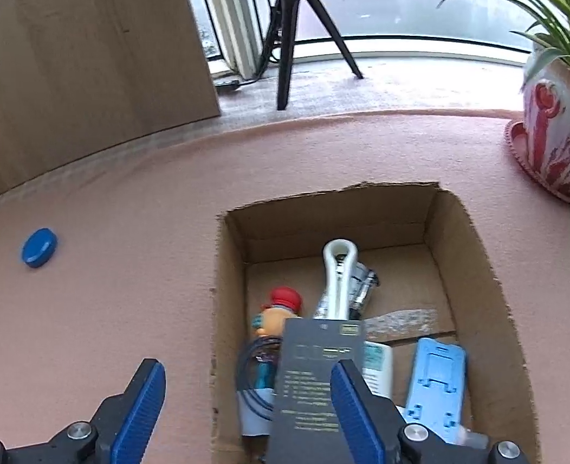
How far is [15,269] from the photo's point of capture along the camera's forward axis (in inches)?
12.19

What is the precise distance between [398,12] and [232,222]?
1.657 feet

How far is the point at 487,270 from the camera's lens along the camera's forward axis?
0.571 feet

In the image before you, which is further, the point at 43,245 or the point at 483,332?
the point at 43,245

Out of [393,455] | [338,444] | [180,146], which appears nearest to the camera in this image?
[393,455]

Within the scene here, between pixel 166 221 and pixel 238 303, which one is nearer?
pixel 238 303

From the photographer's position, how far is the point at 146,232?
0.31m

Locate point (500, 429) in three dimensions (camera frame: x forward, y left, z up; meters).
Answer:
(0.138, -0.131, -0.107)

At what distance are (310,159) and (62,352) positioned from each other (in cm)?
30.6

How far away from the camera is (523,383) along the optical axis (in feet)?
0.42

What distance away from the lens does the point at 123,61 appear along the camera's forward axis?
33.9 cm

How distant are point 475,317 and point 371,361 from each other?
74 mm

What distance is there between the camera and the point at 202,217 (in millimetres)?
306

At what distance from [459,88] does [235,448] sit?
1.687ft

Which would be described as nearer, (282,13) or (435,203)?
(435,203)

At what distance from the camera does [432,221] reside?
9.27 inches

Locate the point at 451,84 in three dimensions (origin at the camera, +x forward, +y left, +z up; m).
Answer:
(0.424, -0.254, 0.226)

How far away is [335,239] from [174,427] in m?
0.18

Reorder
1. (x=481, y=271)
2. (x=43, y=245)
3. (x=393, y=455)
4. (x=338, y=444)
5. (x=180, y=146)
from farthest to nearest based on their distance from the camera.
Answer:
(x=180, y=146) > (x=43, y=245) > (x=481, y=271) > (x=338, y=444) > (x=393, y=455)

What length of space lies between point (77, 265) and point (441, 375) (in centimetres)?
34.0

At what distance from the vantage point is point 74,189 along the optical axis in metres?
0.37

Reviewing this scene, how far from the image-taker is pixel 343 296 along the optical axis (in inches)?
7.85

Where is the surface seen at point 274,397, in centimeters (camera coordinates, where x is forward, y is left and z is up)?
(16.6, 0.4, -8.9)
